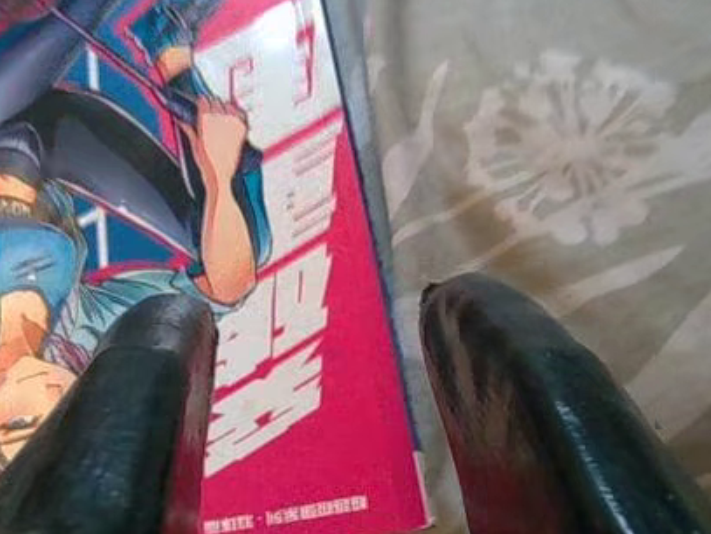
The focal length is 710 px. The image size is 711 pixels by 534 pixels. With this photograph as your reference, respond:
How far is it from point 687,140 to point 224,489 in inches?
5.89

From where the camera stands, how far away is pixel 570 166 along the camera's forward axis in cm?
19.0

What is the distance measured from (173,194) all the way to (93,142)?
0.101 feet

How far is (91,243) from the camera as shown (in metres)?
0.190

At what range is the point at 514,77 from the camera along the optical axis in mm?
201

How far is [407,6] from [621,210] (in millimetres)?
88

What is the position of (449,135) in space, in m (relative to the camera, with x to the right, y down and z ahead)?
(0.025, -0.036, 0.197)

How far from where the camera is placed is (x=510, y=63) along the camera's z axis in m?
0.203

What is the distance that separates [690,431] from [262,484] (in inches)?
4.12

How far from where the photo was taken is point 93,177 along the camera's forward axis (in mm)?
197

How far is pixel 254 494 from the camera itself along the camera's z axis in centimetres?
16.7

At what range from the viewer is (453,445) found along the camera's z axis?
0.104 meters

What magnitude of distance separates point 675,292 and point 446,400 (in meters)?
0.100

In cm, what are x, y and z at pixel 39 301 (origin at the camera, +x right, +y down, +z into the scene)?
(-8.6, 0.9, 18.5)

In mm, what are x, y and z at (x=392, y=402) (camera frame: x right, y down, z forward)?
(8, 33, 172)

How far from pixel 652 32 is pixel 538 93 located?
3.7 centimetres

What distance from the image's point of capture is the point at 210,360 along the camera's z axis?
0.098 meters

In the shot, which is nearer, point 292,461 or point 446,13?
point 292,461

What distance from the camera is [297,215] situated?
19.0cm

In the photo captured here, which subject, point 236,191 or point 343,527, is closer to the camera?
point 343,527
